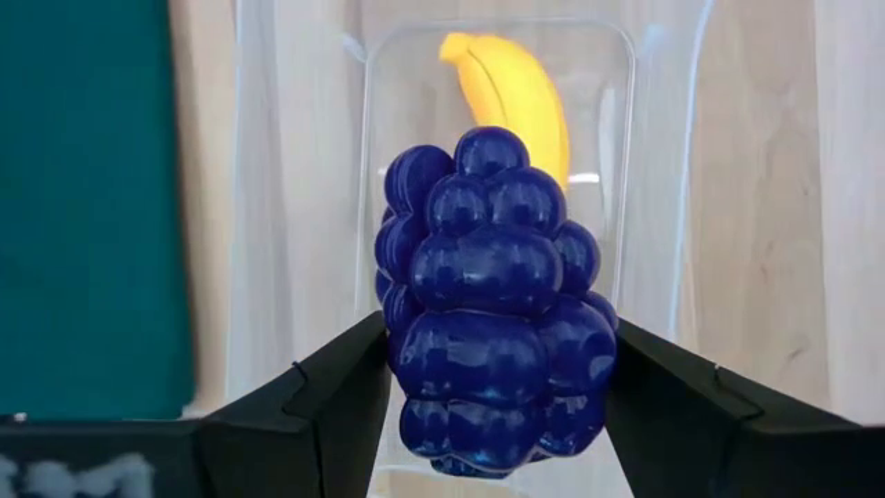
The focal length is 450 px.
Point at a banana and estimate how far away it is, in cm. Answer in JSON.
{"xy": [508, 89], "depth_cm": 16.6}
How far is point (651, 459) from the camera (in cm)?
7.6
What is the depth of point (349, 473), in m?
0.072
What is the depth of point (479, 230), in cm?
7.6
